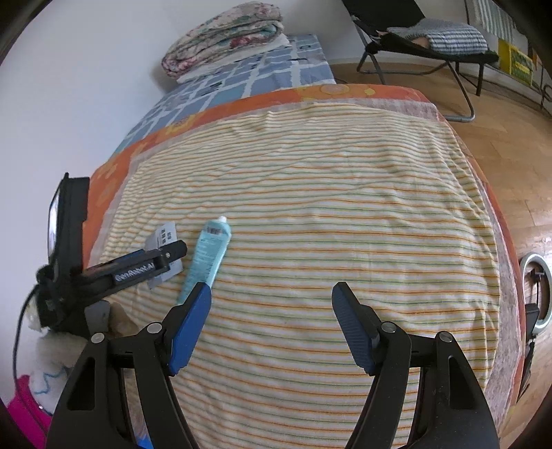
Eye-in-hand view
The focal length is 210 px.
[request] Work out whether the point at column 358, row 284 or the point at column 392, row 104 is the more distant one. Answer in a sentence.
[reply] Between the point at column 392, row 104 and the point at column 358, row 284, the one that lies farther from the camera is the point at column 392, row 104.
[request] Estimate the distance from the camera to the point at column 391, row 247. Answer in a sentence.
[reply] By my estimate, the point at column 391, row 247 is 16.6 cm from the camera.
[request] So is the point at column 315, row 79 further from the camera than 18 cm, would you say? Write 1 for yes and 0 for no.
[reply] 1
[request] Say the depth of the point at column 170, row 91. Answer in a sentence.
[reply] Seen from the camera, the point at column 170, row 91 lies at a depth of 107.0 cm.
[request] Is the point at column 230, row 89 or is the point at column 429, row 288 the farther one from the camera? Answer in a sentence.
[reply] Of the point at column 230, row 89 and the point at column 429, row 288, the one sitting further away is the point at column 230, row 89.
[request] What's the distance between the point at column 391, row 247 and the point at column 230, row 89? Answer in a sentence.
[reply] The Euclidean distance from the point at column 391, row 247 to the point at column 230, row 89 measures 66.8 cm.
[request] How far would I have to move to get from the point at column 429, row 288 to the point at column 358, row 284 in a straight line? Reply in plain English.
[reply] Straight-line distance, the point at column 429, row 288 to the point at column 358, row 284: 6.6 cm.
